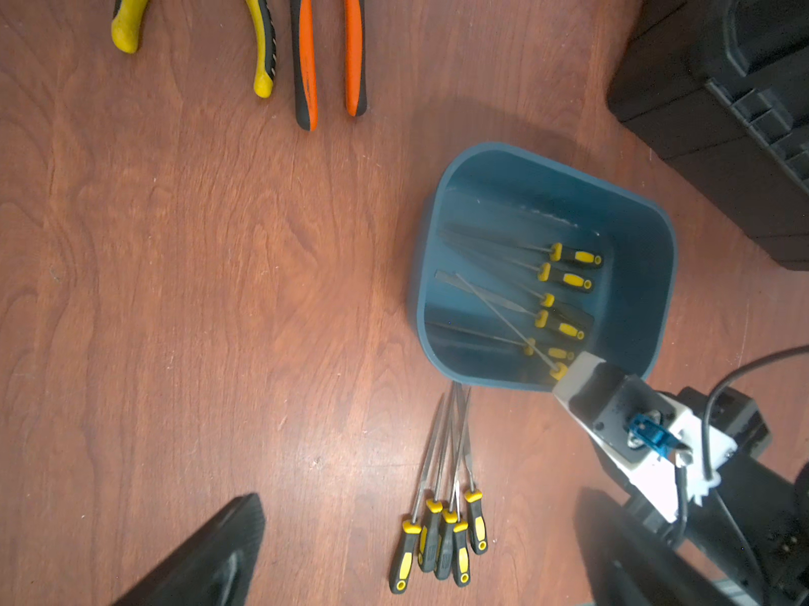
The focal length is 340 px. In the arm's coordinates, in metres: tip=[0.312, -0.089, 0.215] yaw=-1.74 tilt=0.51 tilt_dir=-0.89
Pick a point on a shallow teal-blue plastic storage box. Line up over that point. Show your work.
Shallow teal-blue plastic storage box: pixel (505, 190)
Going straight down, the gripper lands at: (338, 350)
Offset right in the image: about 0.148 m
Offset up in the image: about 0.130 m
Image right, in the arm's axes = (cos(yaw), sin(yaw)) = (cos(-1.74), sin(-1.74)) = (-0.168, -0.986)
Image up, in the arm's axes = (-sin(yaw), cos(yaw)) = (0.986, -0.168)
Move = offset right * image right + offset up * image up = 0.148 * (-0.168, -0.986) + 0.130 * (0.986, -0.168) = (0.103, -0.168) m
Target = tip + move = (0.312, -0.089) + (0.103, -0.168) = (0.415, -0.257) m
Length of the move = sqrt(0.103^2 + (-0.168)^2) = 0.197 m
Lined up before moving (within 0.02 m)? 0.197 >= 0.02, so no
